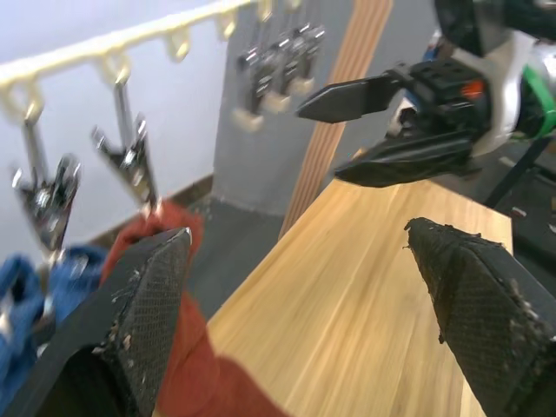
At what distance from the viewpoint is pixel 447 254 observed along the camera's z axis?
0.273ft

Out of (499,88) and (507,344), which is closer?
(507,344)

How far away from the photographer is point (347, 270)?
40.4 centimetres

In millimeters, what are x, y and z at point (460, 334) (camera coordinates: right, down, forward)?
(44, 30, 78)

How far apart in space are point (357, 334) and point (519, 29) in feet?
0.927

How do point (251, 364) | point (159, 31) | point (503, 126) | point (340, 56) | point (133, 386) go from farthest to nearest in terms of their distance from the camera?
1. point (340, 56)
2. point (251, 364)
3. point (503, 126)
4. point (159, 31)
5. point (133, 386)

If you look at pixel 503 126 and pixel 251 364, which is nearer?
pixel 503 126

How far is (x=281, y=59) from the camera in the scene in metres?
0.215

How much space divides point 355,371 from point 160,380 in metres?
0.280

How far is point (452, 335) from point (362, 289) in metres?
0.316

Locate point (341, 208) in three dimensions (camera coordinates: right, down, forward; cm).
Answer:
(9.9, 0.2, 49.4)

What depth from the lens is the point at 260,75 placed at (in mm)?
205

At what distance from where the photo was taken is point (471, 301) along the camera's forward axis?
74 mm

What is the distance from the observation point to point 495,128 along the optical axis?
192 mm

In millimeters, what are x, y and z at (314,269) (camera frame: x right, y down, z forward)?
(47, 73, 395)

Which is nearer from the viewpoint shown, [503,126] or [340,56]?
[503,126]

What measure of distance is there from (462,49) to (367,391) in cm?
27.7

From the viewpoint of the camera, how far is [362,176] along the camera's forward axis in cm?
17.7

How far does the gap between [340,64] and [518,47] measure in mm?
332

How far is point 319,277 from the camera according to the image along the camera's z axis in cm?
38.7

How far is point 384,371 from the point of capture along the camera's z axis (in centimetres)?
31.6

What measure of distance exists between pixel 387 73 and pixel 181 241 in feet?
0.649

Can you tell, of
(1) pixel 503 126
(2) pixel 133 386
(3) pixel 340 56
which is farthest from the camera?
(3) pixel 340 56
